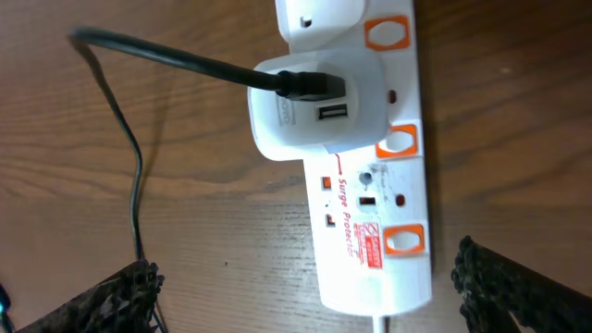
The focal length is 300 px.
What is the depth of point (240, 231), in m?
0.235
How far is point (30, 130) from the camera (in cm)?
32.4
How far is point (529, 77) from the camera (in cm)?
14.9
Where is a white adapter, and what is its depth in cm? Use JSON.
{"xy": [302, 129], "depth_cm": 13.7}
